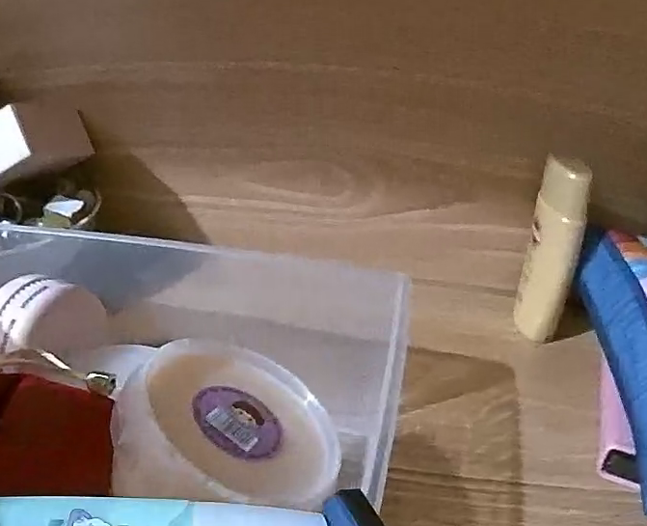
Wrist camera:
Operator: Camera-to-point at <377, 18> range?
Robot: about 31 centimetres
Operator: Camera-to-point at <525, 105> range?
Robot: about 32 centimetres
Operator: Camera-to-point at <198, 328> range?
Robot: about 27 centimetres
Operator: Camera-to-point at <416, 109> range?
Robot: about 33 centimetres
